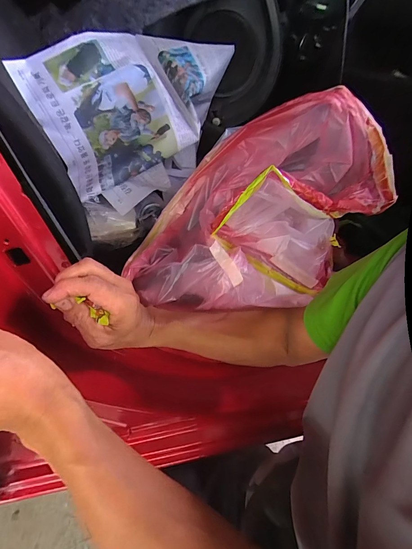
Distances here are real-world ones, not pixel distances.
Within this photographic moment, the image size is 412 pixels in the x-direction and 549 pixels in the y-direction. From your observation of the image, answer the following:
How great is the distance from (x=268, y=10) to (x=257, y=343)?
2.288ft

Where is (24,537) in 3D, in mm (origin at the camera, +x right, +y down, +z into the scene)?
(-373, 543, 626)

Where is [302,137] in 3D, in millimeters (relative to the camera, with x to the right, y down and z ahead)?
(152, -215, 478)

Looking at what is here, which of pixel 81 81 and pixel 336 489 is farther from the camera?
pixel 81 81

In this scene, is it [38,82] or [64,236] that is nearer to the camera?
[64,236]

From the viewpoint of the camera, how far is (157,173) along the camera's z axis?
2.078 feet

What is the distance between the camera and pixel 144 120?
59.4 cm

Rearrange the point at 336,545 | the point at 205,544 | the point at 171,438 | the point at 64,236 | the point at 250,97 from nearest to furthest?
the point at 205,544 < the point at 336,545 < the point at 64,236 < the point at 171,438 < the point at 250,97

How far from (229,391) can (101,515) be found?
0.409 m

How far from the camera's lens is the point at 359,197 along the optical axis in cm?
50.4

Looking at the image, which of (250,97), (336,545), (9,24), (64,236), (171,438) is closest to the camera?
(336,545)

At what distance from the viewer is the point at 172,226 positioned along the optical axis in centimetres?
53.0

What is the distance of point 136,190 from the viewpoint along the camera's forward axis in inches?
23.32

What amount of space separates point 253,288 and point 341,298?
0.413ft

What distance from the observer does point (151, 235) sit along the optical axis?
0.531 m

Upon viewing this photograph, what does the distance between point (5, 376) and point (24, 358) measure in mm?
17

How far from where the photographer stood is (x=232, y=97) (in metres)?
0.748

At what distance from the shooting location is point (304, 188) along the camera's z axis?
46.4 cm

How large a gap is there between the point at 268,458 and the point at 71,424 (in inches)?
17.11

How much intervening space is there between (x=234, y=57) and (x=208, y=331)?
2.059 feet

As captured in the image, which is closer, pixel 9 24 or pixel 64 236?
pixel 64 236

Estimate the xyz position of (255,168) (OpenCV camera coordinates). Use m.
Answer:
(0.078, -0.168, 0.482)

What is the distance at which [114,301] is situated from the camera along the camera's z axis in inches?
12.67
